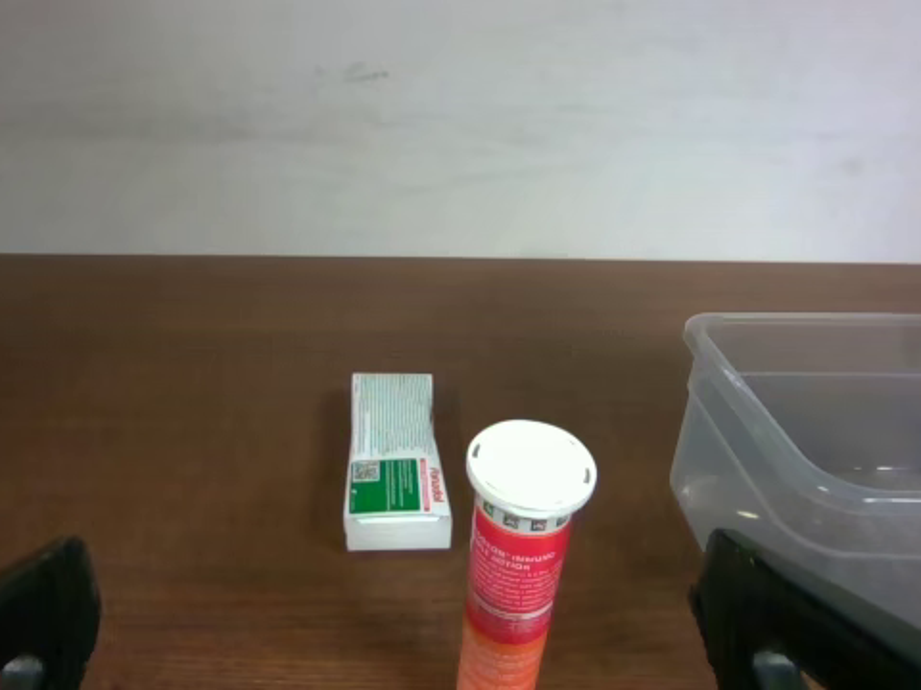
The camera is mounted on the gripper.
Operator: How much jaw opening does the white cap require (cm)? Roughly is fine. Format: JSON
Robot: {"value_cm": 3}
